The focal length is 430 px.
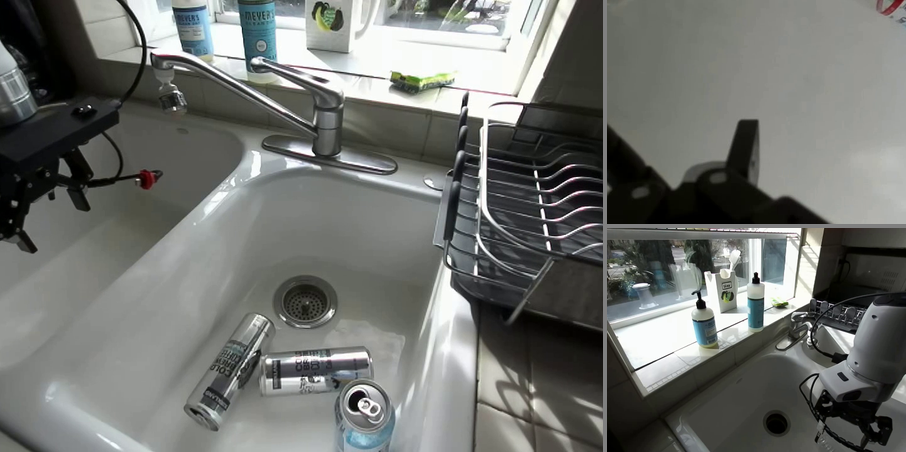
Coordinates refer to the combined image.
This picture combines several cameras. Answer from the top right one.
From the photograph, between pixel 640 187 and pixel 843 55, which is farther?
pixel 843 55

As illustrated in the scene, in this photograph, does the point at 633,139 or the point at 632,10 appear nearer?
the point at 632,10

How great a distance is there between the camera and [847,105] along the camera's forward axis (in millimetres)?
398

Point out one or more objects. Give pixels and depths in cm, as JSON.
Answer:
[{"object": "sink", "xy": [764, 70], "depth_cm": 39.1}]

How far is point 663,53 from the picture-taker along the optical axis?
39.2cm

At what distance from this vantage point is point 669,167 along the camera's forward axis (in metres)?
0.44

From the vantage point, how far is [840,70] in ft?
1.26

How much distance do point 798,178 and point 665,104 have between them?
0.486ft

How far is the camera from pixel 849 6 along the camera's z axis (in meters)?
0.36

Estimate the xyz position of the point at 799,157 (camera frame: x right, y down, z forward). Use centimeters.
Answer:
(4.3, 4.4, 42.4)

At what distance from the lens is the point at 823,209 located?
0.45 metres

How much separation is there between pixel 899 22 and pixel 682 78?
19.7 cm

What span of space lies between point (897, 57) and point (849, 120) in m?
0.07

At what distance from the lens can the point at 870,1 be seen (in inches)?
14.10

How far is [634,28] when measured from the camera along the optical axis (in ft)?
1.26

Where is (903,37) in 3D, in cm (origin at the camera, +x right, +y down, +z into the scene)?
(13.0, -6.5, 36.8)

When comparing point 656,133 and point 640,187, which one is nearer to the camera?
point 640,187

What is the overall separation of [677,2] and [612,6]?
56 mm
